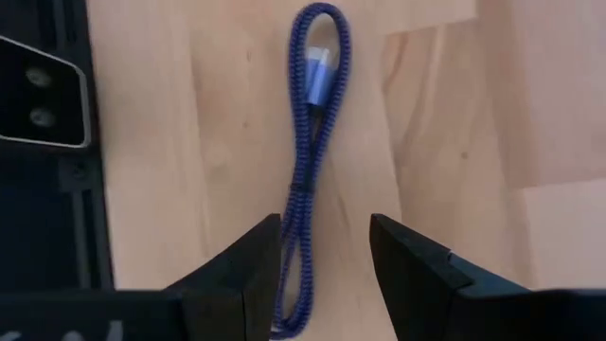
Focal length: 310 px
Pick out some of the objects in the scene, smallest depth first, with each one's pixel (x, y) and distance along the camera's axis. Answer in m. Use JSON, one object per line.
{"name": "blue braided usb cable", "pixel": [312, 133], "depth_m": 0.140}
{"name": "black plastic case", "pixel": [54, 230], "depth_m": 0.163}

